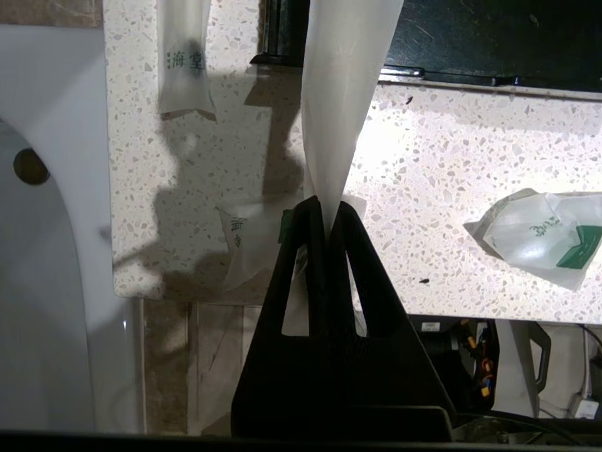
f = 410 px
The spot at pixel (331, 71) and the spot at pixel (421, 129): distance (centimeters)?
Approx. 14.5cm.
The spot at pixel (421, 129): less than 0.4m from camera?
Yes.
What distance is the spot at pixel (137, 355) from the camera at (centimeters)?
Approx. 56.4cm.
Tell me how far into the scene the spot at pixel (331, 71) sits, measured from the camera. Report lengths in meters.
Approx. 0.132m.
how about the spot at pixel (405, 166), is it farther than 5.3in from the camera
Yes.
